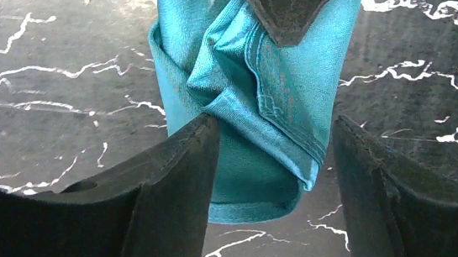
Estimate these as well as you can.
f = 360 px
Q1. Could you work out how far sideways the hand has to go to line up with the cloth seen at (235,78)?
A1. Left: 1.6 cm

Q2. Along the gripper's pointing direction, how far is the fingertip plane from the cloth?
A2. About 1.5 cm

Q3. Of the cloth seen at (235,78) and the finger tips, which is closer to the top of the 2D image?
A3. The cloth seen at (235,78)

